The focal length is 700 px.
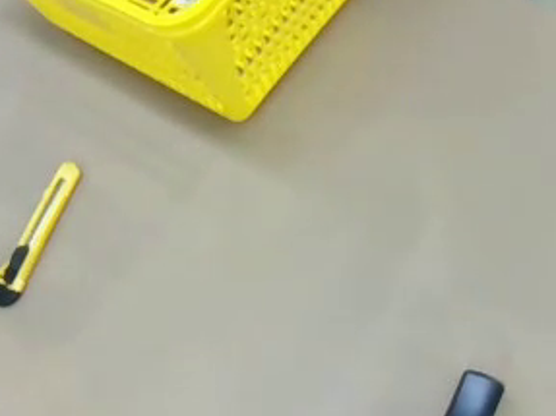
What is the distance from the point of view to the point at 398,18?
0.635 metres

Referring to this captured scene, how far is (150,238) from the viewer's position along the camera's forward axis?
59.3 centimetres

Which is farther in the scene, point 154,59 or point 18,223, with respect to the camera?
point 18,223

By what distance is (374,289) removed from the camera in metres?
0.534

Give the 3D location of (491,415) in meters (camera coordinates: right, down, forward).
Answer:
(0.138, 0.135, 0.431)

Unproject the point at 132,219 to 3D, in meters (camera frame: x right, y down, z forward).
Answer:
(-0.126, 0.010, 0.604)

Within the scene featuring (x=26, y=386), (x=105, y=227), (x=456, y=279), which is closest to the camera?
(x=456, y=279)

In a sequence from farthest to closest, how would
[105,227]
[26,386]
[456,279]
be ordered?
1. [105,227]
2. [26,386]
3. [456,279]

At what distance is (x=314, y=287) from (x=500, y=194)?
16.6 cm

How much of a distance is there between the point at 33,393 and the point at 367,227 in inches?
12.21

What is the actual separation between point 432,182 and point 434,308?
106mm

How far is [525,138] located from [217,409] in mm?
331

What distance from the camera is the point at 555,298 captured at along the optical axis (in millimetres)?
501

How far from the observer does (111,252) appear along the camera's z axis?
1.953 ft

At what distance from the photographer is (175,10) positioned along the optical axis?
0.689m

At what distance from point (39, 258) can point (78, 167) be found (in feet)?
0.302

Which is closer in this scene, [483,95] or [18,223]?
[483,95]

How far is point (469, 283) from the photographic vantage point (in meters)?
0.520

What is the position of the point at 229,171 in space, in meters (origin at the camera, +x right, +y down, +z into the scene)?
(-0.042, -0.032, 0.604)

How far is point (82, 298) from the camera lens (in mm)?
583

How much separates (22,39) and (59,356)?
1.199 feet

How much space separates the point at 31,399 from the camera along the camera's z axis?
0.554 metres
